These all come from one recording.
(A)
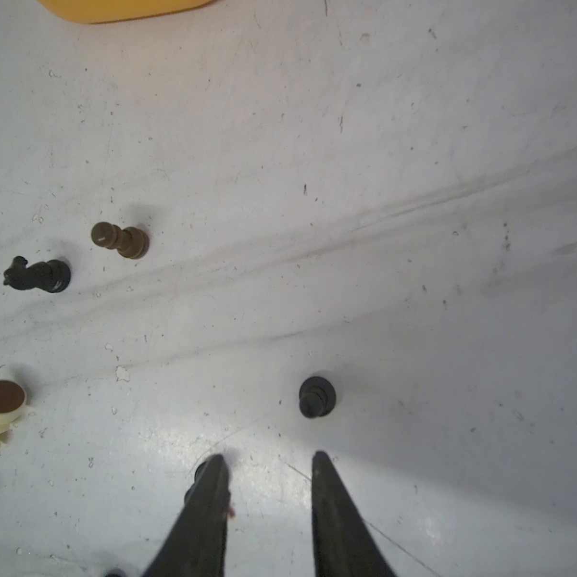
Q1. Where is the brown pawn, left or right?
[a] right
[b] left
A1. b

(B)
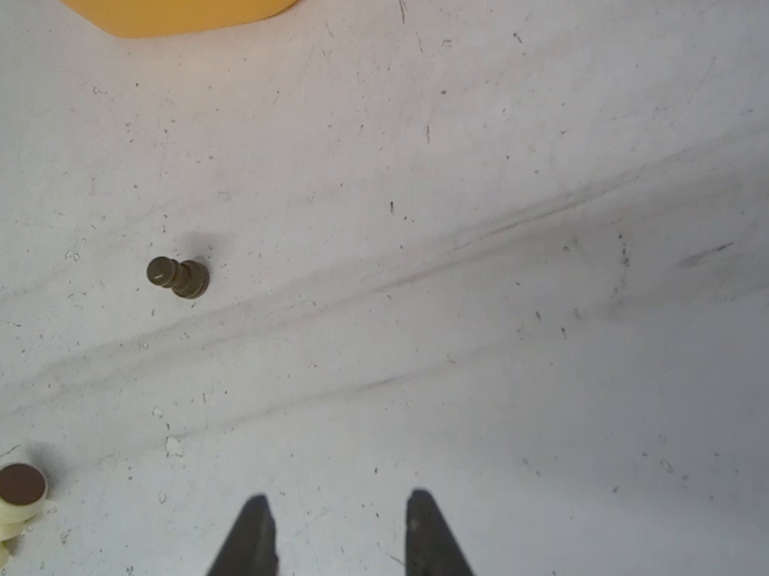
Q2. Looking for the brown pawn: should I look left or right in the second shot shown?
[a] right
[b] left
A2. b

